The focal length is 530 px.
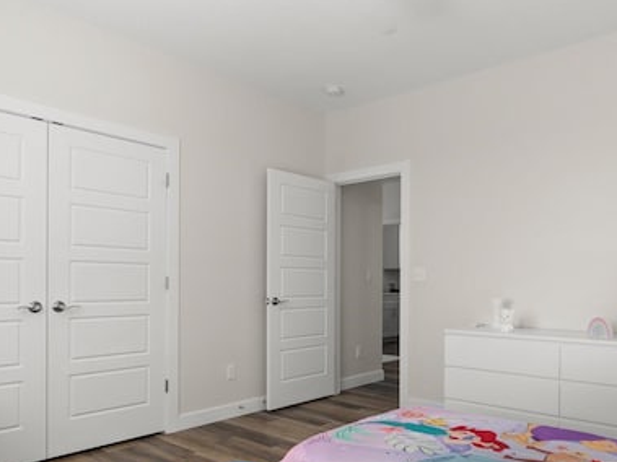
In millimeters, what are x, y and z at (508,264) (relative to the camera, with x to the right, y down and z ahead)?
(1530, 255, 3875)

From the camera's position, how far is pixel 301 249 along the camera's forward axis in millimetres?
4804

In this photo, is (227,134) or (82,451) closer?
(82,451)

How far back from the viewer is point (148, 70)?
4022 mm

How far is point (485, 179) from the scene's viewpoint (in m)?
4.07

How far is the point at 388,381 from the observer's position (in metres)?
5.62

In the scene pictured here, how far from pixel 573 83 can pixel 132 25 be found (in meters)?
3.03

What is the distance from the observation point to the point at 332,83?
453cm

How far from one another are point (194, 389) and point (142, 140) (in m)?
1.88

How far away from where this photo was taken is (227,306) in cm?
437

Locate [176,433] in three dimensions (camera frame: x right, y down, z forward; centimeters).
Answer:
(-95, 149, 393)

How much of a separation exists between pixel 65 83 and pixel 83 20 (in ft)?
1.44

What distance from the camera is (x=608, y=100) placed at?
11.3ft

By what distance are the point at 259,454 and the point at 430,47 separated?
9.91ft

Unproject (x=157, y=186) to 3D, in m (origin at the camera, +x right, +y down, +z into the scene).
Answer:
(-1.07, -0.31, 4.01)

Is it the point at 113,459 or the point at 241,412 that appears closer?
the point at 113,459

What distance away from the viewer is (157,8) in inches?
136

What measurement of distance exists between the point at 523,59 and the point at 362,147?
1632 mm

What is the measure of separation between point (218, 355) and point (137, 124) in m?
1.84

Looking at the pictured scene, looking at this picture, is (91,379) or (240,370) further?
(240,370)

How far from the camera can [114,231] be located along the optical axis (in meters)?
3.78
